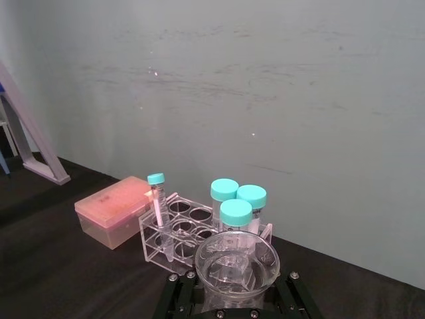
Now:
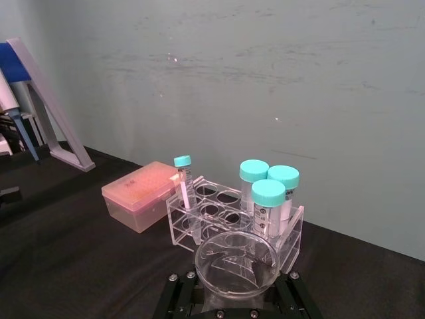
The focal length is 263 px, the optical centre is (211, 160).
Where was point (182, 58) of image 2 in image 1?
[162, 72]
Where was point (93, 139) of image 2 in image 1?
[71, 149]
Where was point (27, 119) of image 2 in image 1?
[1, 127]
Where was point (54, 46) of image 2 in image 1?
[32, 54]
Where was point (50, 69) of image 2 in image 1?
[28, 77]
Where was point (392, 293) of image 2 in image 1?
[353, 307]
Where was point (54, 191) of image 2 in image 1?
[25, 205]
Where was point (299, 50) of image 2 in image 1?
[274, 70]
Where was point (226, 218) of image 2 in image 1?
[199, 234]
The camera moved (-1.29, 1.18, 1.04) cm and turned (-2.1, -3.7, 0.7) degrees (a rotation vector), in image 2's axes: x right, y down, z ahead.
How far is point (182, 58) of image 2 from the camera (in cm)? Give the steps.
Match in image 1: (162, 72)
Lens distortion: small
Corrected for the turn = (162, 72) rotated by (2.1, 3.7, -0.7) degrees = (178, 63)
Shift in y = 63 - 58 = 5 px, too small to triangulate
Depth ≈ 77.3 cm
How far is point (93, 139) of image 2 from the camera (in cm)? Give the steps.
Match in image 1: (71, 149)
Lens distortion: small
Corrected for the turn = (71, 149) rotated by (2.1, 3.7, -0.7) degrees = (92, 141)
Shift in y = 141 - 139 = 2 px, too small to triangulate
Depth ≈ 128.5 cm
